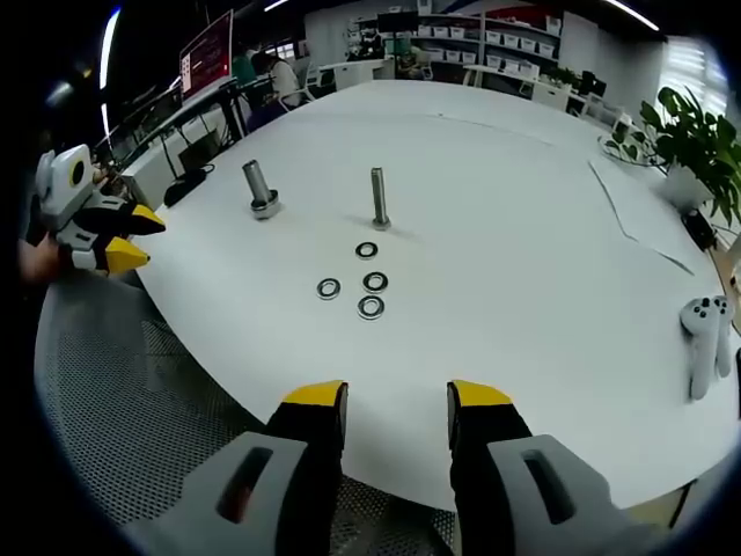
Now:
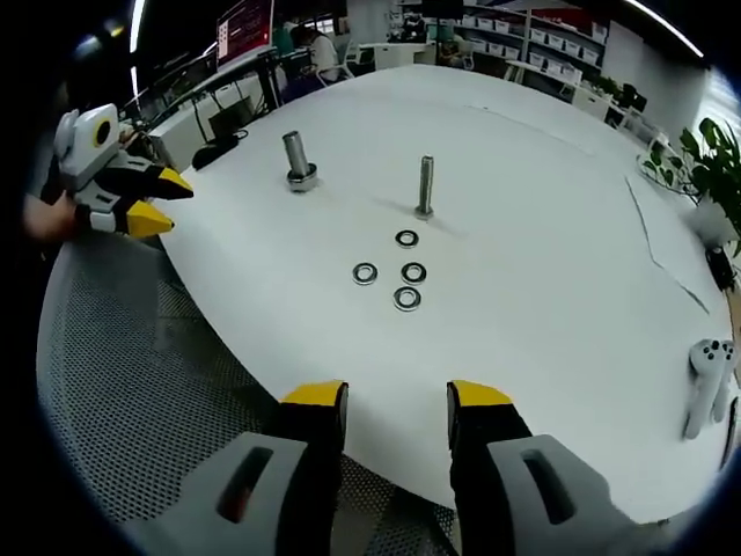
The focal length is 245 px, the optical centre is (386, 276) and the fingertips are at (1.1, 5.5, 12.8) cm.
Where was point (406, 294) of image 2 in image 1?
[369, 303]
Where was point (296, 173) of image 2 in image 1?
[259, 200]
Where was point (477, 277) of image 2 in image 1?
[440, 278]
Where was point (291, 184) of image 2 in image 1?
[255, 212]
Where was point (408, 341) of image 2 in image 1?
[375, 348]
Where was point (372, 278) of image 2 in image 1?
[335, 292]
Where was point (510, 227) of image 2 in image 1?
[470, 226]
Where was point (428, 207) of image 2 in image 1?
[385, 217]
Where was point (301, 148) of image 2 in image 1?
[261, 176]
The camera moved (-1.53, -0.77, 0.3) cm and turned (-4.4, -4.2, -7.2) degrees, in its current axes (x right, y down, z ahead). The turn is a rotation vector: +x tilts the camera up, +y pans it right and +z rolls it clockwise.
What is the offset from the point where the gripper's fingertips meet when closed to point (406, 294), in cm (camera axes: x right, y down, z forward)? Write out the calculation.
In image 1: (369, 303)
Lens distortion: small
Without the rotation = (369, 303) rotated by (4.4, 4.2, 7.2) degrees = (385, 283)
Disparity in x = 385 - 406 = -21 px
Pixels from centre = 385 - 386 = -1 px
Depth = (focal length * move right - pixels from centre * move ahead) / disparity = (245 * (-1.53) - (-1) * 0.3) / (-21) = (-374.85 - (-0.3)) / (-21) = -374.55 / (-21) = 17.8 cm
Right of the camera = (x - centre x) * depth / focal length = (406 - 386) * 17.8 / 245 = 1.5 cm
Down from the camera = (y - centre y) * depth / focal length = (294 - 276) * 17.8 / 245 = 1.3 cm
Offset = (right, down, depth) - fingertips = (1.5, 1.3, 17.8) - (1.1, 5.5, 12.8) = (0.4, -4.2, 5.0) cm
Would the fingertips close on that exact spot? no
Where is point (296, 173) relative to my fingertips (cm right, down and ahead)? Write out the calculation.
In image 1: (259, 200)
Lens distortion: too large to triangulate
Depth by eye: about 23.8 cm
Right of the camera: about -9.8 cm
Down from the camera: about -11.2 cm
Offset = (right, down, depth) - fingertips = (-9.8, -11.2, 23.8) - (1.1, 5.5, 12.8) = (-10.9, -16.7, 11.0) cm
Would the fingertips close on that exact spot? no
